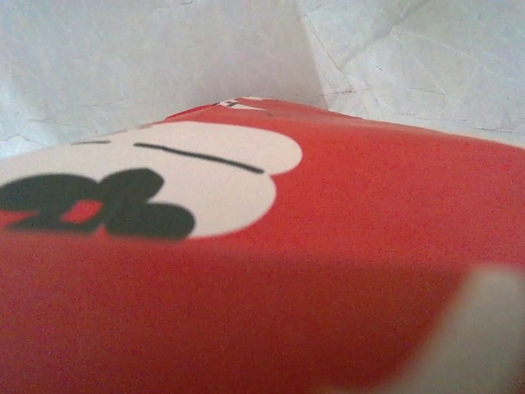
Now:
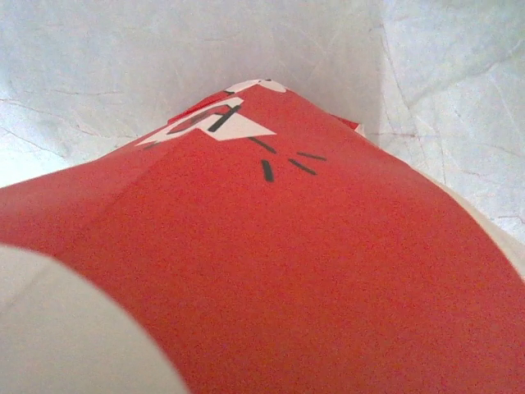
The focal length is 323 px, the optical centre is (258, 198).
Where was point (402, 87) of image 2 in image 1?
[331, 55]
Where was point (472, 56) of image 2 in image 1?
[376, 23]
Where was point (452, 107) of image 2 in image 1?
[373, 63]
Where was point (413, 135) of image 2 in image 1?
[350, 91]
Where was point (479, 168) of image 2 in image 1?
[409, 109]
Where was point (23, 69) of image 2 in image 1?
[56, 94]
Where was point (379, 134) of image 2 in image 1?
[324, 95]
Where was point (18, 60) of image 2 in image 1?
[52, 88]
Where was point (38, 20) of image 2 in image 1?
[67, 56]
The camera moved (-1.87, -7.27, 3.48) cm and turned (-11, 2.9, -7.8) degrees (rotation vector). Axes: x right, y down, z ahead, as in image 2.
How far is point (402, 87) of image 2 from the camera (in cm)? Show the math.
In image 1: (331, 55)
Lens distortion: small
With the camera's turn undone = (331, 55) rotated by (11, -2.9, 7.8) degrees = (346, -13)
Parallax in y = -13 - 87 = -100 px
Pixels from centre = -13 - 198 = -211 px
Depth = (focal length · move down - pixels from centre · move ahead) / parallax = (323 · (-7.27) - (-211) · 3.48) / (-100) = (-2348.21 - (-734.28)) / (-100) = -1613.93 / (-100) = 16.1 cm
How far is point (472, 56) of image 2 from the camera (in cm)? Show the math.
In image 1: (376, 23)
Lens distortion: small
With the camera's turn undone = (376, 23) rotated by (11, -2.9, 7.8) degrees = (401, -43)
Parallax in y = -43 - 56 = -99 px
Pixels from centre = -43 - 198 = -241 px
Depth = (focal length · move down - pixels from centre · move ahead) / parallax = (323 · (-7.27) - (-241) · 3.48) / (-99) = (-2348.21 - (-838.68)) / (-99) = -1509.53 / (-99) = 15.2 cm
